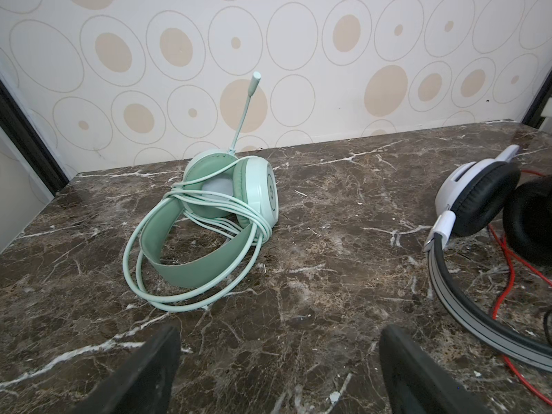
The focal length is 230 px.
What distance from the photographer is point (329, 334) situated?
0.24 meters

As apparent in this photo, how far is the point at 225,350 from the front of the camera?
23.4 centimetres

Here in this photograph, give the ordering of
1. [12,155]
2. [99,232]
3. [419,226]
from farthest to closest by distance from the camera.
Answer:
1. [12,155]
2. [99,232]
3. [419,226]

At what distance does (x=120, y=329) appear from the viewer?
0.839 feet

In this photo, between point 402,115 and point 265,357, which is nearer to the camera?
point 265,357

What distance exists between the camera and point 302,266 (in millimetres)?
303

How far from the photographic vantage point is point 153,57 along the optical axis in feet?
1.45

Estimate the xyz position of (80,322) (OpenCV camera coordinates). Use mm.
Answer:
(-222, 122, 265)

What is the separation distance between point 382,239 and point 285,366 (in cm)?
20.5

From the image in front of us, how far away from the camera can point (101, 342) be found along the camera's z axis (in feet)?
0.81

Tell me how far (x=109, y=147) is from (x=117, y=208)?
181 millimetres

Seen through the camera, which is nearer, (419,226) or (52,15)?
(419,226)

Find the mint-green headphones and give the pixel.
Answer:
(223, 215)

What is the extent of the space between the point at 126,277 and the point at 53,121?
1.394ft

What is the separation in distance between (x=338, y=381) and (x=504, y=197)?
28.4 centimetres

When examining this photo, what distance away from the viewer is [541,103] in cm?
59.3

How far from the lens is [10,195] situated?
444 millimetres

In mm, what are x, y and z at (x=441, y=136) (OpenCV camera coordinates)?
(405, -161, 564)
